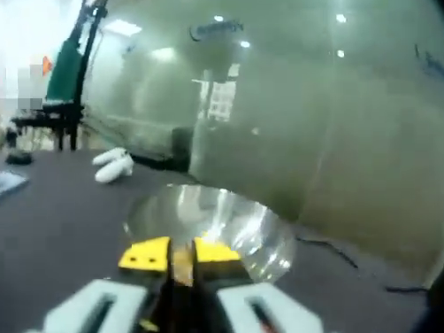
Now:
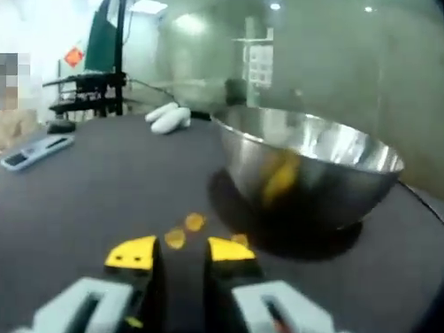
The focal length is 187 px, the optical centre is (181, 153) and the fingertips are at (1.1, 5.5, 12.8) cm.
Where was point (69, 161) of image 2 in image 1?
[27, 200]
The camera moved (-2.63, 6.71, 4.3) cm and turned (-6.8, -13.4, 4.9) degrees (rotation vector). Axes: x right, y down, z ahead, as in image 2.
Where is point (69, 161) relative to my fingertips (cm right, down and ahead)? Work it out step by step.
In image 1: (27, 200)
Lens distortion: too large to triangulate
Depth: about 26.5 cm
Right of the camera: about -18.4 cm
Down from the camera: about 1.3 cm
Offset = (right, down, depth) - fingertips = (-18.4, 1.3, 26.5) - (1.1, 5.5, 12.8) = (-19.5, -4.2, 13.7) cm
Between the fingers? no
